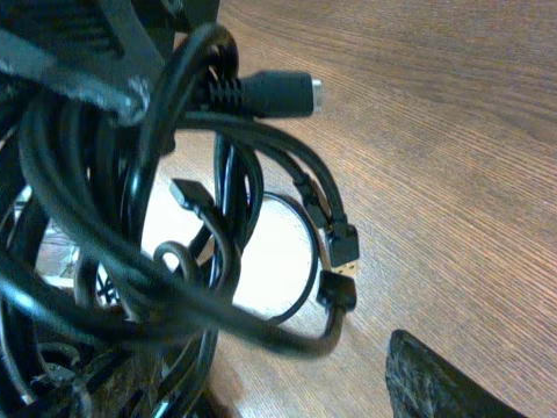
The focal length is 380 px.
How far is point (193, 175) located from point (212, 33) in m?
0.362

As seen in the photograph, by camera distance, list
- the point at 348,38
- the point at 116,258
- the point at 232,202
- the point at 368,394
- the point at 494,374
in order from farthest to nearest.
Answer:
the point at 348,38
the point at 368,394
the point at 494,374
the point at 232,202
the point at 116,258

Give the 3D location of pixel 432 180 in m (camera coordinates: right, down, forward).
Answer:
(0.107, -0.020, 0.263)

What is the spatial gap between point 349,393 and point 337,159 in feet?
0.591

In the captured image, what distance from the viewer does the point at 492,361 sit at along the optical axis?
0.699ft

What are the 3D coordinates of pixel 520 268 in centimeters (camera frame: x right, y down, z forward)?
(13.9, 3.4, 21.6)

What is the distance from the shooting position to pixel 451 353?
0.227 m

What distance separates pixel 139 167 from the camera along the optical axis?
0.084 metres

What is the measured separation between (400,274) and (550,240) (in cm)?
8.9

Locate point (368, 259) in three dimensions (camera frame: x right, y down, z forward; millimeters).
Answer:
(66, 37, 278)

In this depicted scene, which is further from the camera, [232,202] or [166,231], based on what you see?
[166,231]

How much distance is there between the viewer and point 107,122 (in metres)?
0.086

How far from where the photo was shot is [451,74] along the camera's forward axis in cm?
27.4

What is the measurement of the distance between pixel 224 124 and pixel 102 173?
0.040 m

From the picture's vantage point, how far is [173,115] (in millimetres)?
87

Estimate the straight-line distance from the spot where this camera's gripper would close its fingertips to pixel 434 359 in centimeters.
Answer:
3.8

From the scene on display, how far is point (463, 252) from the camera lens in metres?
0.238

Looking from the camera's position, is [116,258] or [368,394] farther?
[368,394]

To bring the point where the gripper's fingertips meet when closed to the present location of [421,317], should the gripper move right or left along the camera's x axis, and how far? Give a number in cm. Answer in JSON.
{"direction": "right", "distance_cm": 9.3}

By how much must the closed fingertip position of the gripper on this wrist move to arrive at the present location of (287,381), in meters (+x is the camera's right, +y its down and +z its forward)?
(0.008, 0.101, 0.200)

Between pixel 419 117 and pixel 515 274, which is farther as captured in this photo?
pixel 419 117

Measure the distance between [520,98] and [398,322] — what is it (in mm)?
165

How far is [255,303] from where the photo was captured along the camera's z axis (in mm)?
338

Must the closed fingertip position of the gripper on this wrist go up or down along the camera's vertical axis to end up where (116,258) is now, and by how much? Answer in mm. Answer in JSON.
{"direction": "up", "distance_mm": 25}

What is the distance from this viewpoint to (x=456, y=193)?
250 millimetres

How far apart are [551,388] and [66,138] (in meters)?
0.244

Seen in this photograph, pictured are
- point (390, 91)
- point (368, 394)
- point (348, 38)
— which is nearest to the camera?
point (368, 394)
